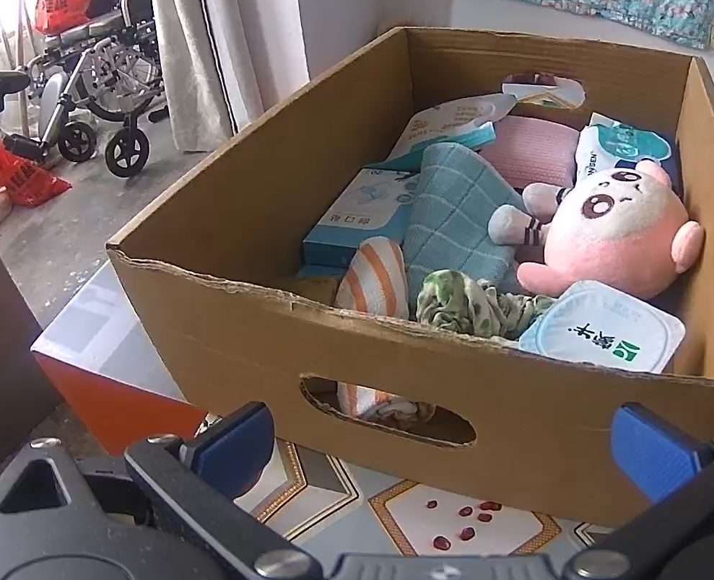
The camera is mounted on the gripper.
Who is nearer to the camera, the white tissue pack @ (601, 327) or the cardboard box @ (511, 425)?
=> Pretty sure it's the cardboard box.
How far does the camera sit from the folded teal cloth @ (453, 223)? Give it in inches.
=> Depth: 14.1 inches.
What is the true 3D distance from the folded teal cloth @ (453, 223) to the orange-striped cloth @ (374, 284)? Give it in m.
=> About 0.093 metres apart.
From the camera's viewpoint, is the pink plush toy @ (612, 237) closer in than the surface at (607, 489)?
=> no
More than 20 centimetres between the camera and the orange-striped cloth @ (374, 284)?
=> yes
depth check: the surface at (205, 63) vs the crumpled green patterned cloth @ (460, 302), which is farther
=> It would be the surface at (205, 63).
